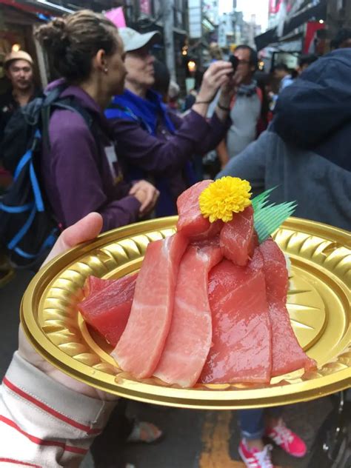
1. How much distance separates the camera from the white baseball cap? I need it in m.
3.17
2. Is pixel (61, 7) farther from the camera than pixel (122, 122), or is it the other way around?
pixel (61, 7)
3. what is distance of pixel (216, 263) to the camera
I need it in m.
1.62
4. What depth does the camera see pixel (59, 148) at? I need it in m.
2.24
